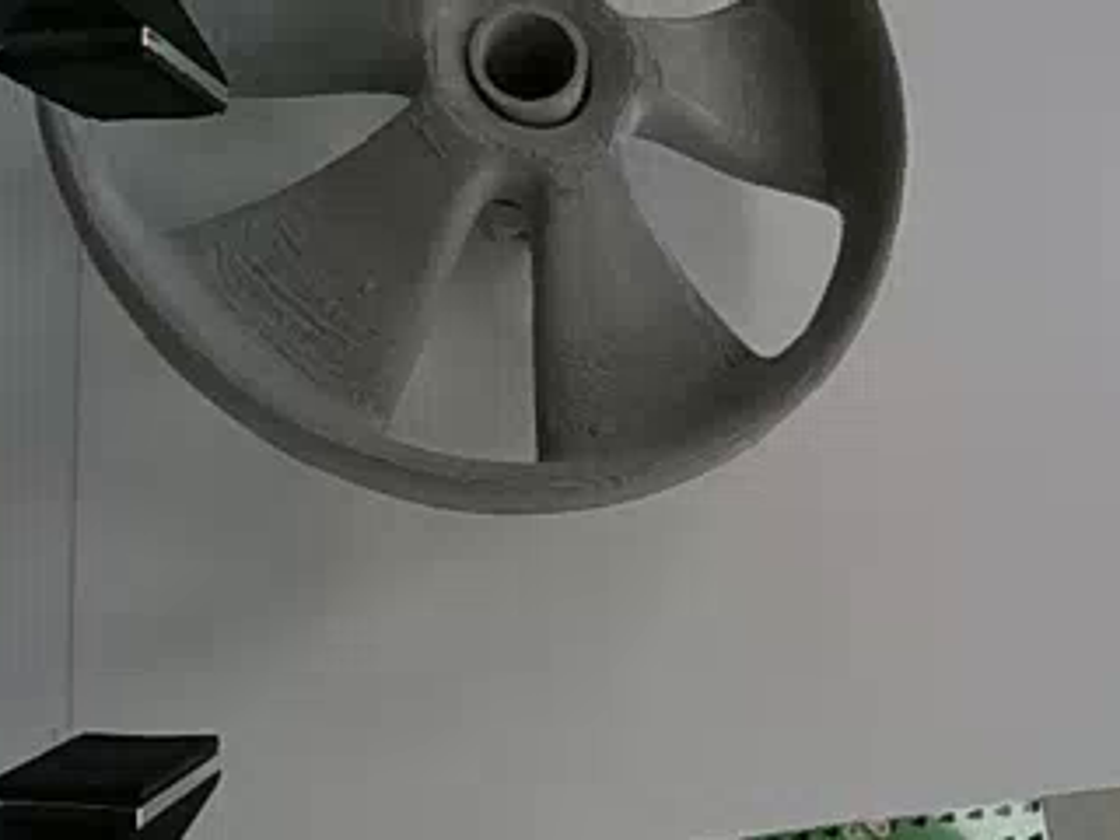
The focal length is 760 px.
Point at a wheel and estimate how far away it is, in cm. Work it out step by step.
Location: (274, 295)
Edge pixels: (96, 257), (883, 257)
Size in pixels = 883 - 96 = 787 px
Actual size: about 24.9 cm
Distance = focal length * actual size / size in pixels = 760 * 24.9 / 787 = 24.0 cm
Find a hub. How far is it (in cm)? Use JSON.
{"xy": [526, 54], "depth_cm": 25.3}
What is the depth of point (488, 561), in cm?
33.1
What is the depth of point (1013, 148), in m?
0.39
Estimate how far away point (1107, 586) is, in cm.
36.0
